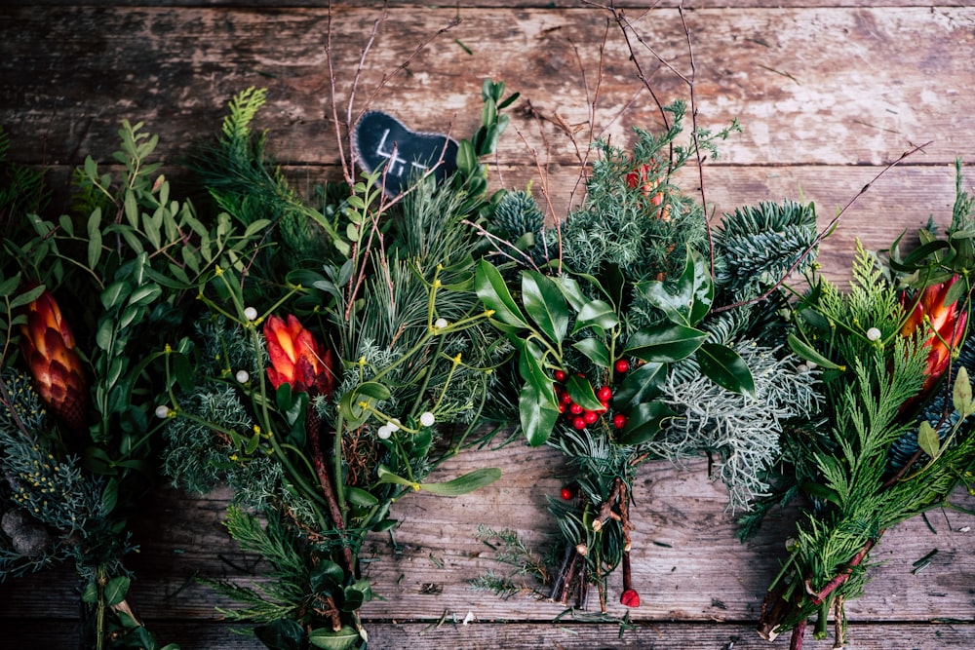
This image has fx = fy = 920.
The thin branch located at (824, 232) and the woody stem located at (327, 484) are 16.3 inches apart.
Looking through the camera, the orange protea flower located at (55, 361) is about 27.0 inches away.
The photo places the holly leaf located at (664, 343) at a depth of 25.2 inches.
